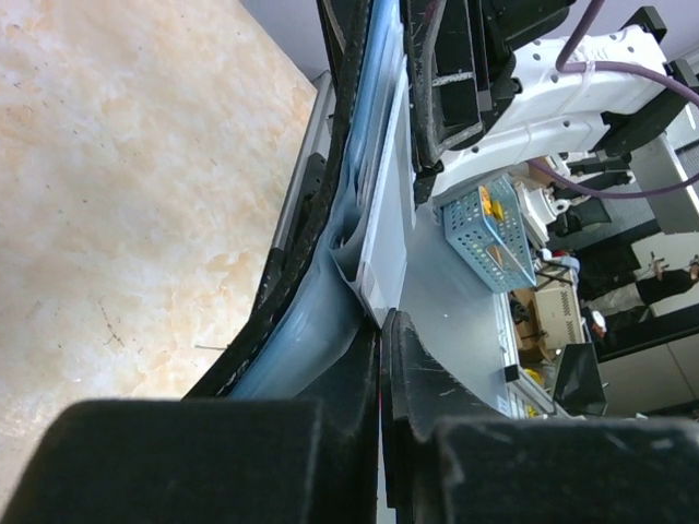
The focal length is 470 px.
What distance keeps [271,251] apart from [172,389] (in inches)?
6.76

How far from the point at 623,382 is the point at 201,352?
458.6 cm

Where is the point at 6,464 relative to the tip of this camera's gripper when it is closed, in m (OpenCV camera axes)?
(-0.180, 0.080, 0.095)

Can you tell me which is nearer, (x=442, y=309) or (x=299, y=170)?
(x=299, y=170)

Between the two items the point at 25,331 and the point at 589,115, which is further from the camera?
the point at 589,115

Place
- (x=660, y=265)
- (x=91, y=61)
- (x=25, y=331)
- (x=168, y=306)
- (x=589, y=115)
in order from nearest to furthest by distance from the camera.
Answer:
(x=25, y=331) → (x=168, y=306) → (x=91, y=61) → (x=589, y=115) → (x=660, y=265)

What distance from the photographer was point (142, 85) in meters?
0.420

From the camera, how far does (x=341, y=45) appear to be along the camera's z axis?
0.625 feet

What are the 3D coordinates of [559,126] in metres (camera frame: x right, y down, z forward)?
(0.203, -0.131, 0.439)

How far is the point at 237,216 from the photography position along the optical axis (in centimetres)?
44.6

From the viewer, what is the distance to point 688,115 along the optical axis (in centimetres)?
77.6

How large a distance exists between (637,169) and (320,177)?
78.1cm

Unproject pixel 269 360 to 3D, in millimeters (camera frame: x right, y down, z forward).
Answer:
(-16, 20, 96)

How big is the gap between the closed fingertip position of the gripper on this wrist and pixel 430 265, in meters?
0.604

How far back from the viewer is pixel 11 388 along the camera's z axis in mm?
258

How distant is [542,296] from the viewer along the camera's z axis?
3025 mm

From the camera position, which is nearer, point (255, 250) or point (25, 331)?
point (25, 331)

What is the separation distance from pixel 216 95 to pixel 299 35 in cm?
25.8

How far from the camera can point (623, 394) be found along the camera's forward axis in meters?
4.054

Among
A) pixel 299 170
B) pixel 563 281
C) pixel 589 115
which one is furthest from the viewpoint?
pixel 563 281

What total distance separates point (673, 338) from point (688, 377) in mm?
396

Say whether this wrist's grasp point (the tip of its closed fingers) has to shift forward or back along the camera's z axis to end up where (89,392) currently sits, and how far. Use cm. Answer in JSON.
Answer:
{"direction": "forward", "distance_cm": 13.7}

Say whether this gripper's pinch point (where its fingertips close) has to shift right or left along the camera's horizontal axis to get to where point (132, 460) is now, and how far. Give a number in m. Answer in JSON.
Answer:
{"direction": "left", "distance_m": 0.027}

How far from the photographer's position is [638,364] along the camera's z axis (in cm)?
392.6

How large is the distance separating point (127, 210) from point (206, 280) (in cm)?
7.8

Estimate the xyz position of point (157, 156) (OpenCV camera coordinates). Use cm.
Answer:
(-15.7, -8.7, 40.2)

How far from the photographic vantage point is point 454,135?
19.8 centimetres
